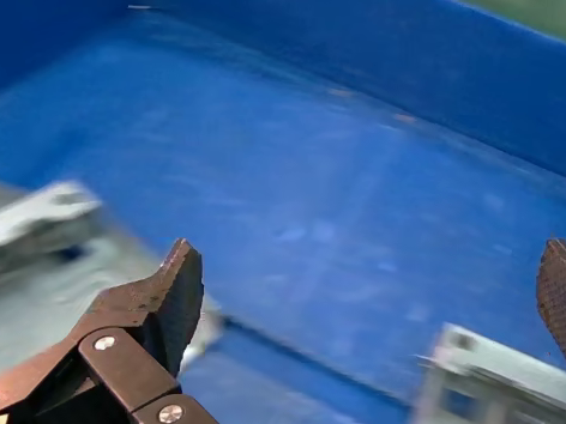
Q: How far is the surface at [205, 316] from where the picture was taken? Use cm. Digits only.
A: 28.8
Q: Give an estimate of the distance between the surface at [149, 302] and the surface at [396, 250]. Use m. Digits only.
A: 0.257
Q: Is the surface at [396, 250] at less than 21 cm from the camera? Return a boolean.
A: false
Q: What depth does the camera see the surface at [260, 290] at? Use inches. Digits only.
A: 12.2
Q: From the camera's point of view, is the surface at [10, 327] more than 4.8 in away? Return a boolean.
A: true
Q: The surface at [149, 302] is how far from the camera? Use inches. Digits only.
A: 4.7
